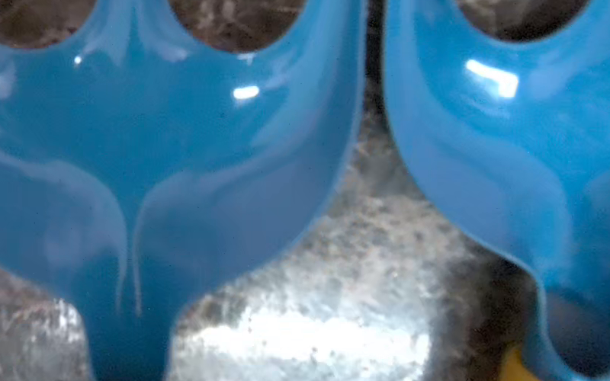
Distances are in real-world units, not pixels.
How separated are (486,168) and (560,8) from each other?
0.028 metres

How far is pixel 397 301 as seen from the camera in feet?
0.383

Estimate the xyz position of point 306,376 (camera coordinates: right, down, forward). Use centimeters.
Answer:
(-0.1, 3.6, 11.9)

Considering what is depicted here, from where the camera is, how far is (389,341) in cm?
12.0

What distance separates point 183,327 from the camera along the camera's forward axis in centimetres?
10.9

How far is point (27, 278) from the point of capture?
9.4 cm

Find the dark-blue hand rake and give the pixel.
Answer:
(129, 146)

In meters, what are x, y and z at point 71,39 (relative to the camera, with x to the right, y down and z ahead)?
(-0.041, -0.025, 0.082)

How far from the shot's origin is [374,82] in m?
0.101

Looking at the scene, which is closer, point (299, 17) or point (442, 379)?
point (299, 17)

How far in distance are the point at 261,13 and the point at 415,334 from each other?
6.9cm

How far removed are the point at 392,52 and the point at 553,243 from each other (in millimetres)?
43

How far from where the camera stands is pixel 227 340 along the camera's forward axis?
0.369ft

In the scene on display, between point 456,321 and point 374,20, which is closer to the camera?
point 374,20

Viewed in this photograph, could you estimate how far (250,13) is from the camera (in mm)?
91

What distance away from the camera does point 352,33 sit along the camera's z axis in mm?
93

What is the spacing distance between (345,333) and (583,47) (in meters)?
0.064
